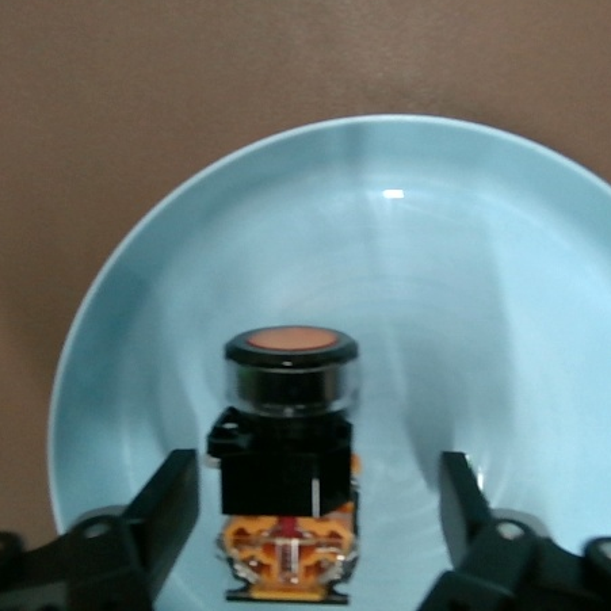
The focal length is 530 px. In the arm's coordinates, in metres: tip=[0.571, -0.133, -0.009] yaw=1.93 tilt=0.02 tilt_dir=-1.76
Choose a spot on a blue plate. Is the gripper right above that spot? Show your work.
Blue plate: pixel (538, 333)
Going straight down, the gripper lands at: (318, 490)
Gap right in the image ≈ 0.065 m
Gap up in the image ≈ 0.050 m
Image right, in the arm's axes = (cos(yaw), sin(yaw)) = (cos(1.93), sin(1.93)) = (-0.352, 0.936)
Image up, in the arm's axes = (-sin(yaw), cos(yaw)) = (-0.936, -0.352)
Move = gap right × image right + gap up × image up = 0.065 × (-0.352, 0.936) + 0.050 × (-0.936, -0.352) = (-0.070, 0.043) m
Target = tip + move = (0.571, -0.133) + (-0.070, 0.043) = (0.501, -0.090) m
Distance to move = √((-0.070)² + 0.043²) = 0.082 m
Lined up (within 0.02 m)? 0.082 ≥ 0.02, so no
